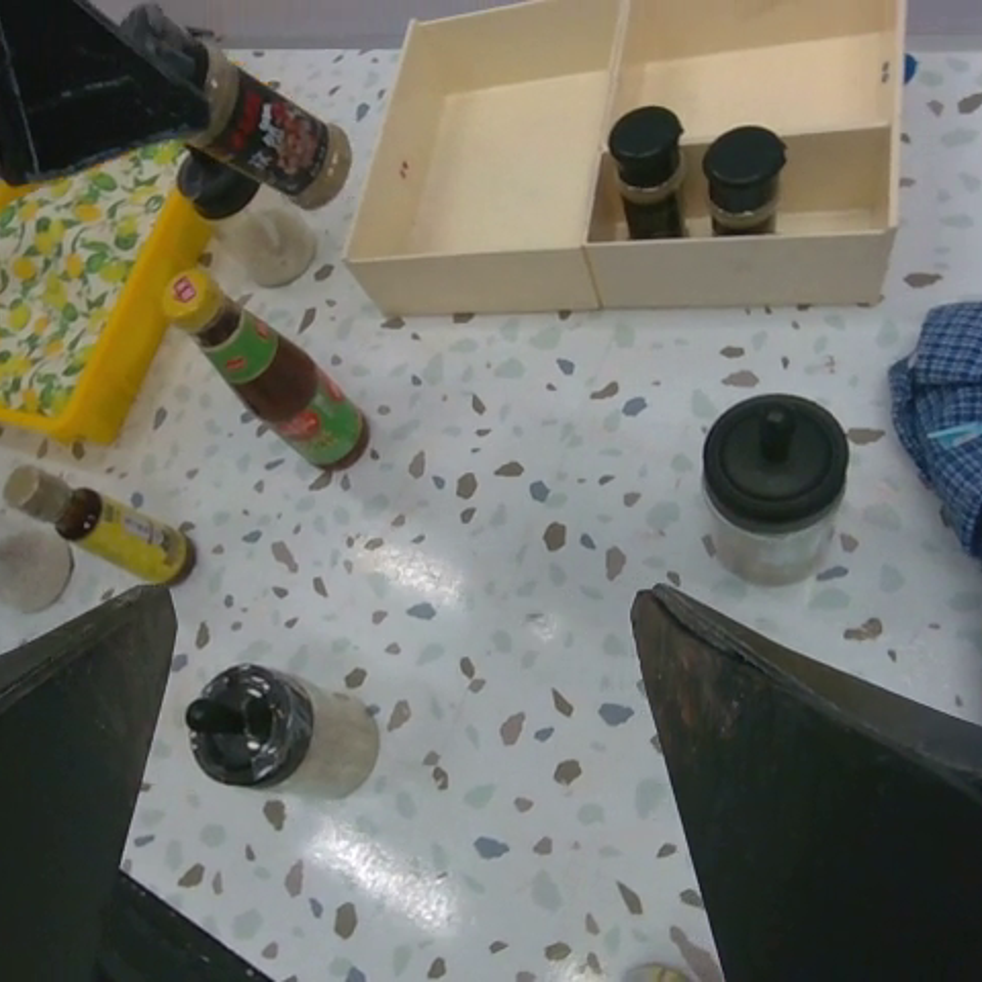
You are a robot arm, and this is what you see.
Query: Judging by the image, how wide do you think the yellow cap is in centimeters?
Result: 3.2 centimetres
Query: Determine whether the yellow cap or the small yellow bottle is closer to the camera.
Result: The yellow cap
Query: To grasp the small yellow bottle, what opening width is needed in centimeters?
Result: 3.6 centimetres
